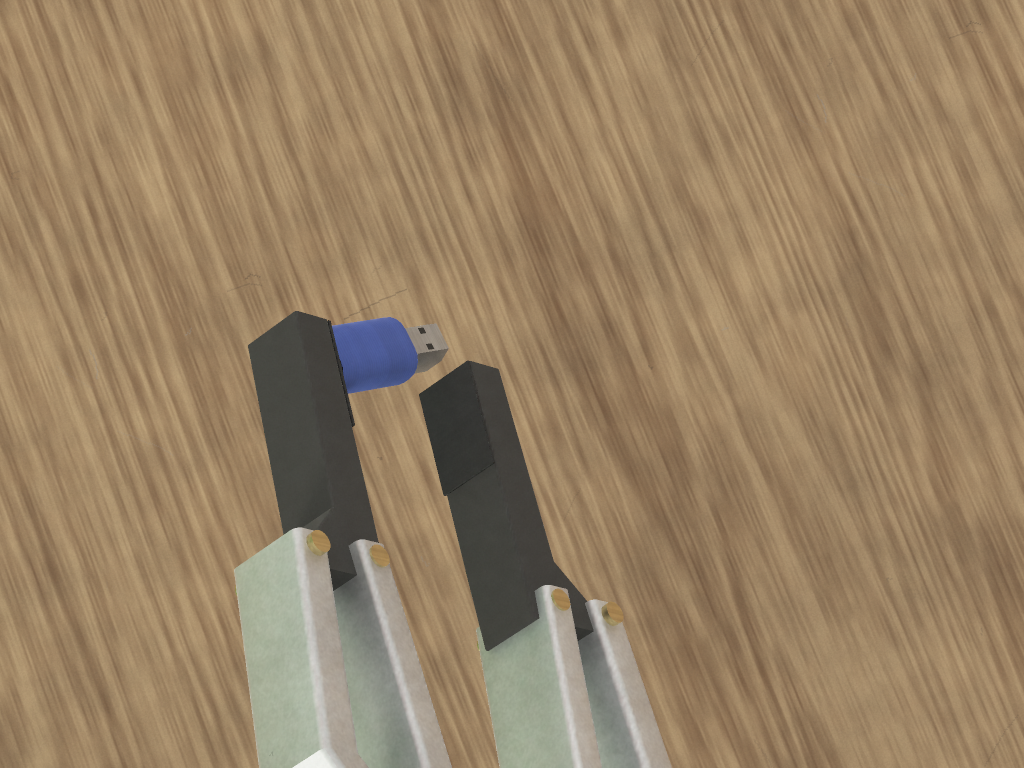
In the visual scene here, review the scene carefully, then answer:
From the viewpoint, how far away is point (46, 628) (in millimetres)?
2195

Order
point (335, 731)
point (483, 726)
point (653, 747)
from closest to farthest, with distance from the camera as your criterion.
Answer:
1. point (335, 731)
2. point (653, 747)
3. point (483, 726)

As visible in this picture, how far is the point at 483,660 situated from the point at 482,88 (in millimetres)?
1417

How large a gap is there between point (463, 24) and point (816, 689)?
14.96 inches

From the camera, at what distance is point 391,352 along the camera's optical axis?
884 mm

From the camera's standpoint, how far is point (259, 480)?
7.279ft

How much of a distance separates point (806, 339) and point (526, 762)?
138.9 centimetres

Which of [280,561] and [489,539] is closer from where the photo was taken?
[280,561]

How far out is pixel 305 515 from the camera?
2.787ft

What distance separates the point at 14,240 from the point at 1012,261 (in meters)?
0.488

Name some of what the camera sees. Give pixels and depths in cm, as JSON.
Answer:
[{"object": "plug", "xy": [386, 352], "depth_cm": 88.3}]

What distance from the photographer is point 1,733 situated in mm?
2178

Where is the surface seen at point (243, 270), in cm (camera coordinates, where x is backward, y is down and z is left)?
(-225.3, -5.5, 13.1)

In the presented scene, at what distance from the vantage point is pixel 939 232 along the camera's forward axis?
226.1 cm

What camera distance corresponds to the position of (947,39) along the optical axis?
229.3cm

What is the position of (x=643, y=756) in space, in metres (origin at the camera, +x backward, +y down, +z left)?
(-0.872, 0.070, -0.025)

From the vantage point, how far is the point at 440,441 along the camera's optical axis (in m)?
0.898
